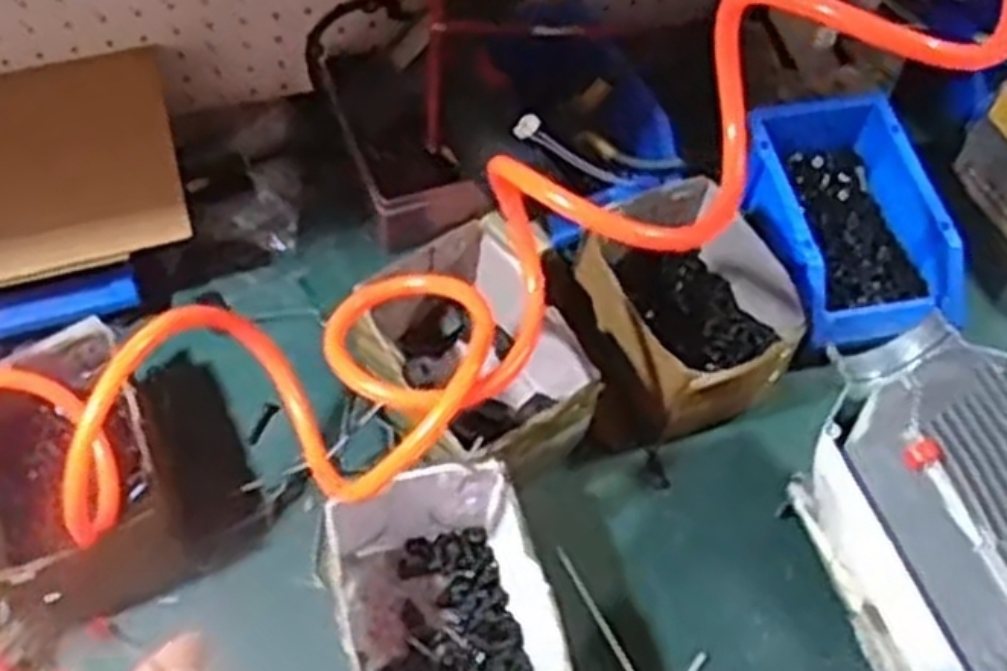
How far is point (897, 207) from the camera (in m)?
0.81
